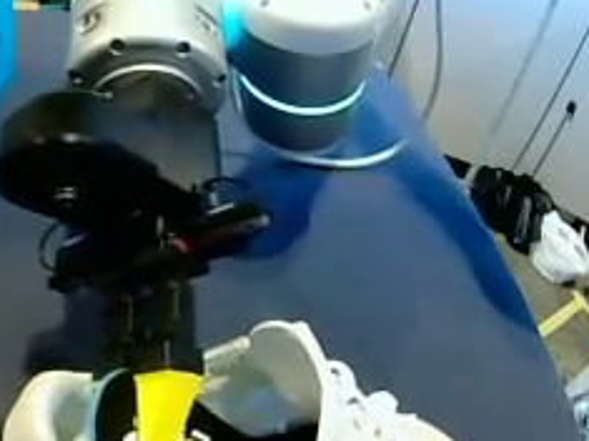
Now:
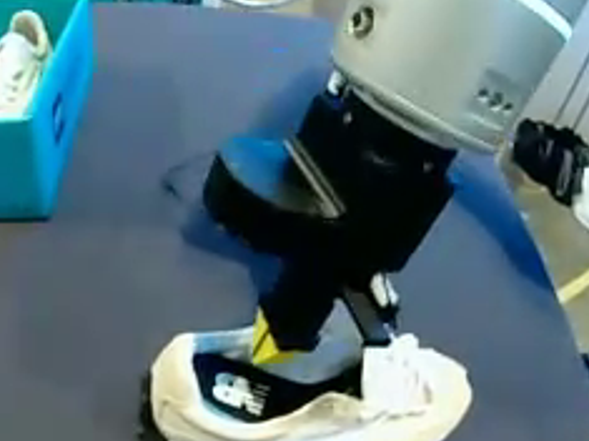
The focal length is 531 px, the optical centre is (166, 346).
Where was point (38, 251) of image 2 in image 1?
out of view
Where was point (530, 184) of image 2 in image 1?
[485, 231]
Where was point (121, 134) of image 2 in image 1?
hidden
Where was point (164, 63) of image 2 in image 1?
hidden
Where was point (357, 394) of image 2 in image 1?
out of view
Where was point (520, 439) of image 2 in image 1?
out of view
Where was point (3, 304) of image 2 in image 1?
out of view
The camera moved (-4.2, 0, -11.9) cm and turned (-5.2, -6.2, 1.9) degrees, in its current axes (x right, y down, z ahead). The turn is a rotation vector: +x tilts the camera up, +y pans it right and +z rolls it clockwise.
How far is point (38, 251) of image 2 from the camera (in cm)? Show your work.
In image 1: out of view, so can't triangulate
Depth by eye ≈ 55.2 cm
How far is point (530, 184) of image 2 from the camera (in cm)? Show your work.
In image 1: (485, 231)
Lens distortion: too large to triangulate
Depth by eye ≈ 192.0 cm
